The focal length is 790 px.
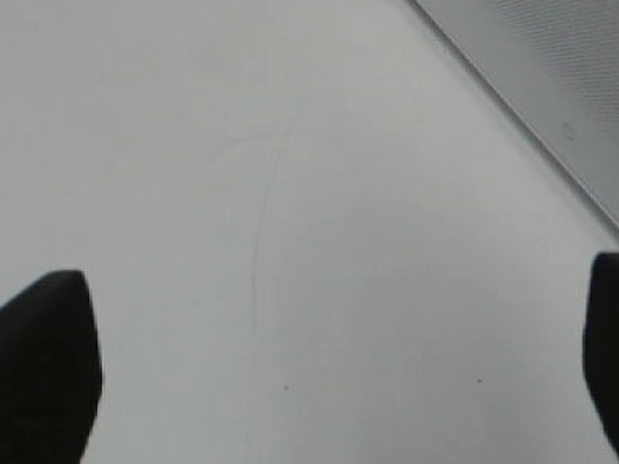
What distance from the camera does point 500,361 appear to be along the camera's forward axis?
0.377 meters

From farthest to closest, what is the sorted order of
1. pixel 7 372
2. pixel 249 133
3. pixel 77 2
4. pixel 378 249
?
pixel 77 2
pixel 249 133
pixel 378 249
pixel 7 372

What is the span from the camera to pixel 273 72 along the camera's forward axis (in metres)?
0.491

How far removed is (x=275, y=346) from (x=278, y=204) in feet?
0.273

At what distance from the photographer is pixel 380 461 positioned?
0.355 m

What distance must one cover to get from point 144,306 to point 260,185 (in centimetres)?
9.2

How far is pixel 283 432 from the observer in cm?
36.4

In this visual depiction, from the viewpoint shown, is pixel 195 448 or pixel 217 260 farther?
pixel 217 260

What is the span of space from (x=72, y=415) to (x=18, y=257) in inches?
12.96

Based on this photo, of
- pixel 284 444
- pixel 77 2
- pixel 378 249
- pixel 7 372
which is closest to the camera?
pixel 7 372

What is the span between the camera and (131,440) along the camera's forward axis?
366 millimetres

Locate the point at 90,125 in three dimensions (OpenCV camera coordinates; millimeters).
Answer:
(-131, -64, 473)

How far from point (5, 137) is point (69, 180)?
55mm

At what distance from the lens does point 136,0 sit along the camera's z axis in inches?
21.14

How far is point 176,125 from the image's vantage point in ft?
1.541

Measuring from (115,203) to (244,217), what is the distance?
0.072 m

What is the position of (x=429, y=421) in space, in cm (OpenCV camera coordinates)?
(5.4, 8.4, 36.3)

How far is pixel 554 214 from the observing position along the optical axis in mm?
420

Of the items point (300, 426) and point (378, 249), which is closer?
point (300, 426)

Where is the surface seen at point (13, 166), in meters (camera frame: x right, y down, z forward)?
(-0.168, -0.038, 0.457)

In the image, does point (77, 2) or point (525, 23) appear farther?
point (77, 2)

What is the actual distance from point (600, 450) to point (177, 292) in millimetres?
210

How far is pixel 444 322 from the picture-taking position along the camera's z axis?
0.389 meters
